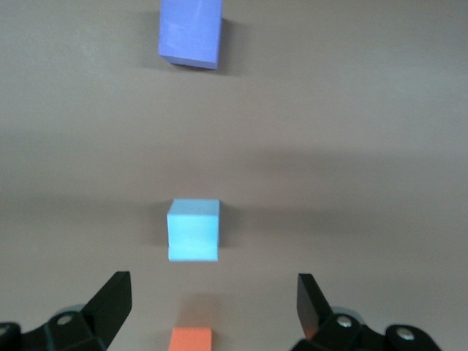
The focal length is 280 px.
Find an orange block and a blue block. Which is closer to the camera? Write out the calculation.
Orange block: at (186, 339), depth ≈ 42.9 cm
Blue block: at (189, 22), depth ≈ 28.6 cm
Depths: 28.6 < 42.9
Closer to the camera: blue block
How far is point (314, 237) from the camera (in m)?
0.419
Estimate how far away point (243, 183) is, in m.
0.393
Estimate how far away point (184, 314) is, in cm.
44.0
